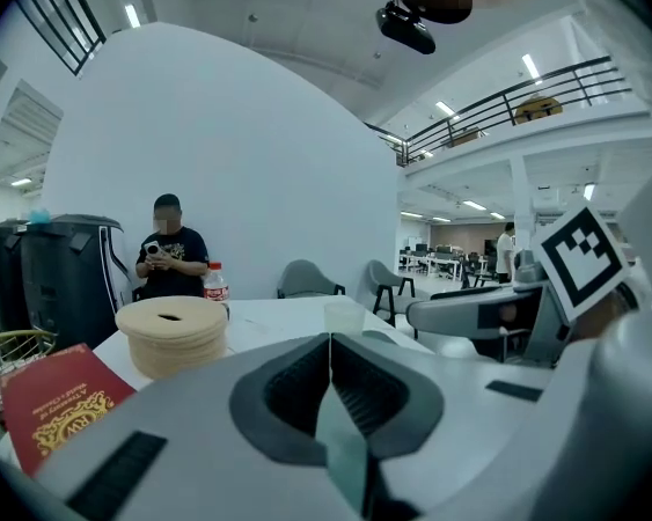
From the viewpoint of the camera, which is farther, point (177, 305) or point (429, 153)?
point (429, 153)

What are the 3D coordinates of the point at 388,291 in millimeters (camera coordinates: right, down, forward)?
(502, 251, 1360)

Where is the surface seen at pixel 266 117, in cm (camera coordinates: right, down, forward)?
(-51.0, -121.5, 118.1)

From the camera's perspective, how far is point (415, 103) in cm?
397.1

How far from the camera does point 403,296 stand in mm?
1649

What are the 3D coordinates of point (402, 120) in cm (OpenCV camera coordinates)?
(272.0, -491.1, 482.0)

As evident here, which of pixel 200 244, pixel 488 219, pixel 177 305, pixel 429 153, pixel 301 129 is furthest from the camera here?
pixel 488 219

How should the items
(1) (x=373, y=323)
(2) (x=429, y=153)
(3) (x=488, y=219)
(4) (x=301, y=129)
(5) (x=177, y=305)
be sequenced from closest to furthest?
(5) (x=177, y=305)
(1) (x=373, y=323)
(4) (x=301, y=129)
(2) (x=429, y=153)
(3) (x=488, y=219)

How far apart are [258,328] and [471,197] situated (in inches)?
240.20

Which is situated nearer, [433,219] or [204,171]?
[204,171]

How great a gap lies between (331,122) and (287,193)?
878 mm

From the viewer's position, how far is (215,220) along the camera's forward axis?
116.4 cm

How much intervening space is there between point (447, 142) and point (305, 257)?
3.874 meters

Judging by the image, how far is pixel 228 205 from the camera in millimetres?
1186

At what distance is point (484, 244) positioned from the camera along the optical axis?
5.474 m

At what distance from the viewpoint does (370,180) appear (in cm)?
163.6

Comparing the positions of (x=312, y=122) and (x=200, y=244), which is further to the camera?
(x=312, y=122)

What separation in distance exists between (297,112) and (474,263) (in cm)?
786.3

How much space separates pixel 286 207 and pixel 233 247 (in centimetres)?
52.1

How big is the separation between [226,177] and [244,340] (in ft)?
4.184

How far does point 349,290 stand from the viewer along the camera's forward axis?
5.508 ft

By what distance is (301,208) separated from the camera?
141.0 cm

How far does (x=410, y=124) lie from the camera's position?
4.911 metres
